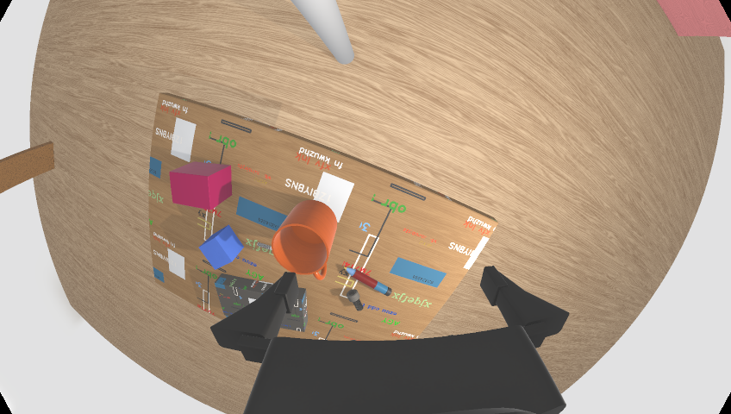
**Compare the box at (249,290) with the block at (201,185): which one is closer to the camera?**
the block

**Which is closer to the camera if you compare the mug at (303,241) and the point at (84,148)?**
the mug at (303,241)

**Say whether the bolt at (264,246) sits closer to the lens than the point at (284,75) does. Write 1 for yes and 0 for no.**
1

